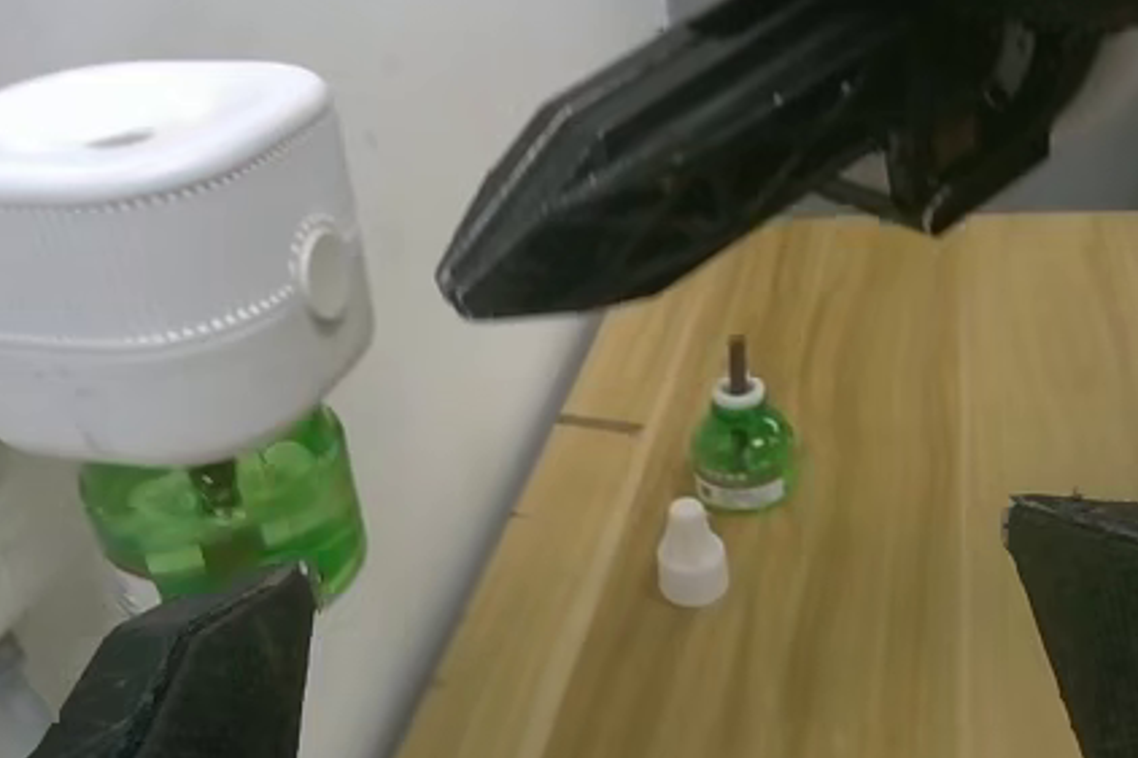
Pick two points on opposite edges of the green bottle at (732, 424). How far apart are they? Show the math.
Real size ≈ 3.7 cm
Opposite edges: (699, 424), (788, 424)
Size in pixels = 788 − 699 = 89 px
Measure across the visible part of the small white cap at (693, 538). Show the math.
Real size ≈ 4.2 cm
Opposite edges: (693, 500), (693, 605)
Size in pixels = 605 − 500 = 105 px
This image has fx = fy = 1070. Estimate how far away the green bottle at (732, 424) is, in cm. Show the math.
Depth = focal length × real size / size in pixels = 1070 × 3.7 / 89 = 44.5 cm
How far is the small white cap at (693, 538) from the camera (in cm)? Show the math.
Depth = focal length × real size / size in pixels = 1070 × 4.2 / 105 = 42.8 cm
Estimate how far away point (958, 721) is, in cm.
35.9
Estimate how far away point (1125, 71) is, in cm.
16.7
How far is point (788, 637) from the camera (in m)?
0.399
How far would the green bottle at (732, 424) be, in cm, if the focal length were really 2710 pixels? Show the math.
Depth = focal length × real size / size in pixels = 2710 × 3.7 / 89 = 112.7 cm
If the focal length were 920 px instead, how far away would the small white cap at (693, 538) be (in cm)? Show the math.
Depth = focal length × real size / size in pixels = 920 × 4.2 / 105 = 36.8 cm
